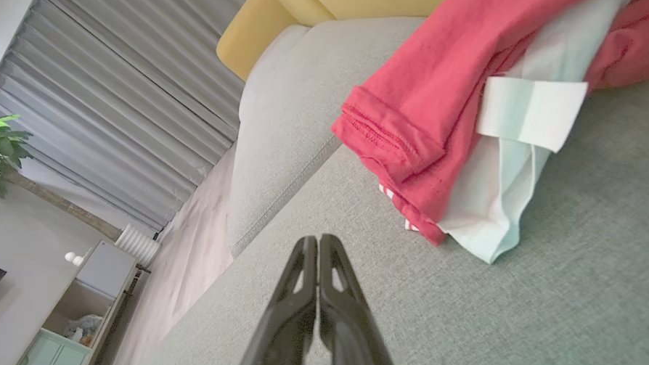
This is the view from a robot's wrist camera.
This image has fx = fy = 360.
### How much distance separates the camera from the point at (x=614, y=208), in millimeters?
Maybe 144 millimeters.

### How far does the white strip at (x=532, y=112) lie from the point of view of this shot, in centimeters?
Around 15.5 centimeters.

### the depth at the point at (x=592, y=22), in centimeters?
Roughly 15.6 centimeters.

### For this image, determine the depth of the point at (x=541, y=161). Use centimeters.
About 15.7 centimeters.

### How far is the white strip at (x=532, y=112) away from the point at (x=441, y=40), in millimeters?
Roughly 76 millimeters in a straight line.

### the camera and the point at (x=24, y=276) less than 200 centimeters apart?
No

